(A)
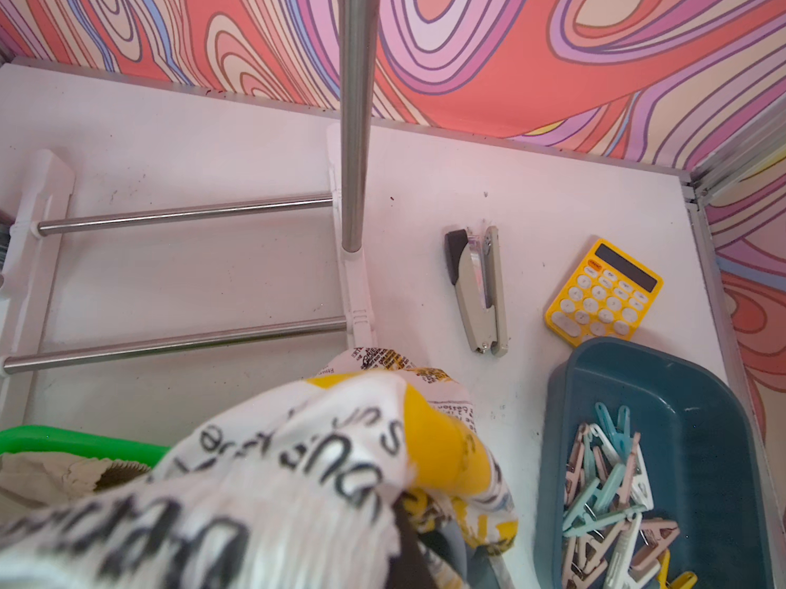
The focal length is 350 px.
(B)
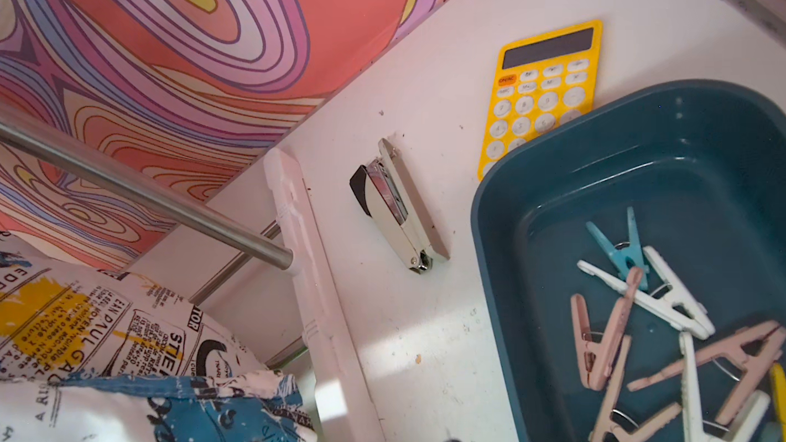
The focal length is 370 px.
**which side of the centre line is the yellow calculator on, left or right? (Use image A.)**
right

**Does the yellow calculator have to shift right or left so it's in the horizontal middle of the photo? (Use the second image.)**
left

